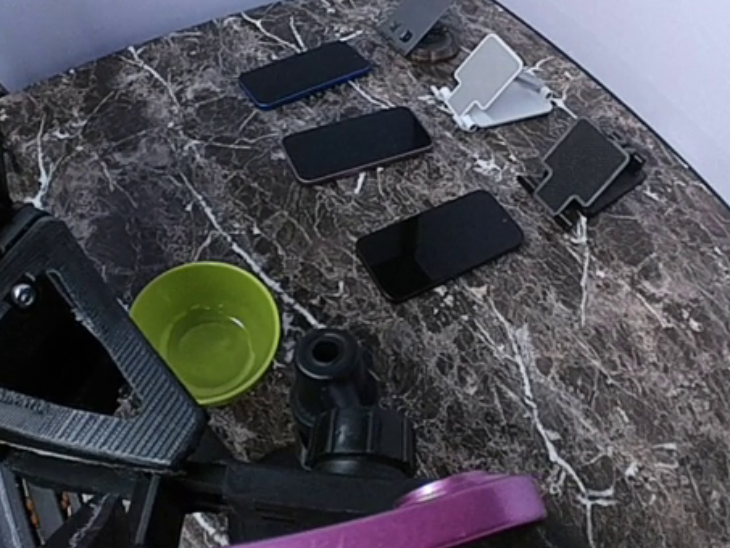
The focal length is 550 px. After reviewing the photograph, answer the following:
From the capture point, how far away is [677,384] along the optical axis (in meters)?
0.432

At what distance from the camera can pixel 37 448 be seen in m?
0.111

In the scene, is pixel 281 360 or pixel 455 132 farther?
pixel 455 132

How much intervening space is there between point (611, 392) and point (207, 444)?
0.392 meters

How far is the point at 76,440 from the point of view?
0.357 ft

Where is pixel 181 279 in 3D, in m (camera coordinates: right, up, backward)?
(-0.138, -0.005, -0.401)

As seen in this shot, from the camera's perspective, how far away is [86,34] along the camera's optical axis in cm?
63.6

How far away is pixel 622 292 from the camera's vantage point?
0.480 metres

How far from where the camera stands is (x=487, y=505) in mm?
73

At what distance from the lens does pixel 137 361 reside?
0.123 metres

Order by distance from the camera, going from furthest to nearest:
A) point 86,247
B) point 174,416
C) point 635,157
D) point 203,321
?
point 635,157 → point 86,247 → point 203,321 → point 174,416

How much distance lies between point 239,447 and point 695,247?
0.486 m

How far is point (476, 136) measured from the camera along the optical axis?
576mm

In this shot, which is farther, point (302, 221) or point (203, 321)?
point (302, 221)

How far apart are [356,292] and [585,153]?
25.8 centimetres

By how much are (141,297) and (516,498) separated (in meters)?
0.359

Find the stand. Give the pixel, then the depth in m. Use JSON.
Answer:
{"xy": [582, 166], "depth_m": 0.499}

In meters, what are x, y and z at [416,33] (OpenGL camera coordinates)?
(0.067, 0.290, -0.624)
